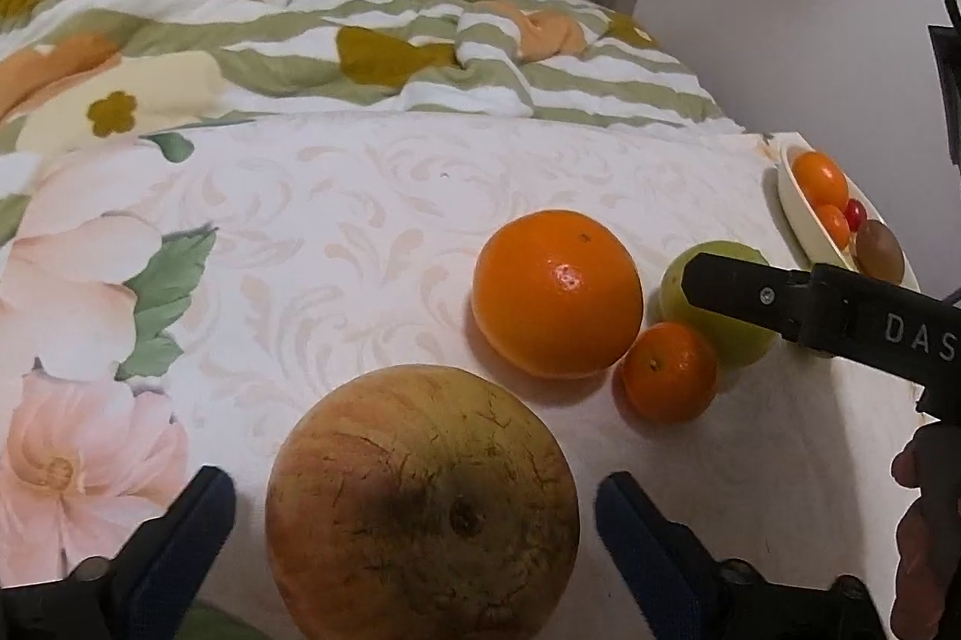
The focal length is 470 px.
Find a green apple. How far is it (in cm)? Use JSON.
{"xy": [743, 343], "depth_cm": 14.7}
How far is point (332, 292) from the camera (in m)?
0.17
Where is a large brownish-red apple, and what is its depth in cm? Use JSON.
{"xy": [422, 521], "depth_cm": 7.6}
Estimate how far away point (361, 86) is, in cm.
53.3
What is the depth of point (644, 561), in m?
0.08
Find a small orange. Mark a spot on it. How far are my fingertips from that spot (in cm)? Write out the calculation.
Where the fingertips would meet: pixel (417, 465), depth ≈ 13.1 cm
Small orange: pixel (557, 295), depth ≈ 12.9 cm
Forward = object depth - fingertip depth = 12.9 - 13.1 = -0.2 cm
Right of the fingertips ≈ 4.0 cm
Down from the fingertips ≈ -4.8 cm
Straight-line distance = √(forward² + right² + down²) = √((-0.2)² + 4.0² + (-4.8)²) = 6.3 cm
